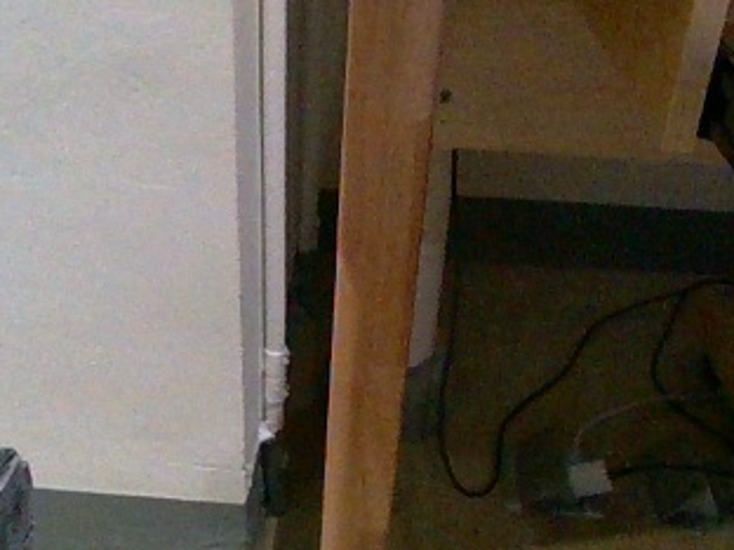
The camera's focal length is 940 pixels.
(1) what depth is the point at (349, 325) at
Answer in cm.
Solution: 45.9 centimetres
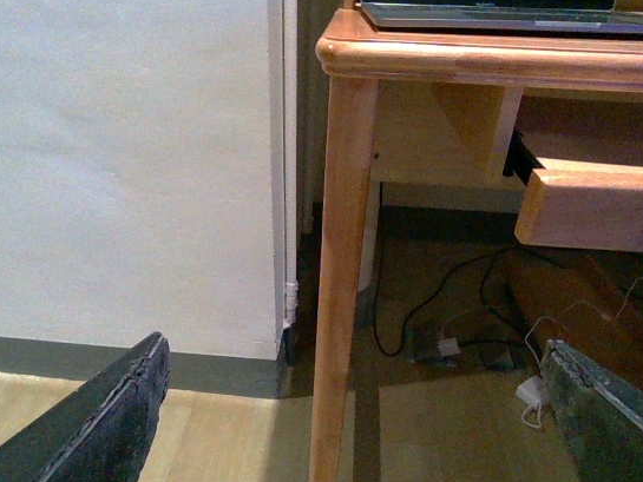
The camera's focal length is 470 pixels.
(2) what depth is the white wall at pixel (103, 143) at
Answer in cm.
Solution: 71.0 centimetres
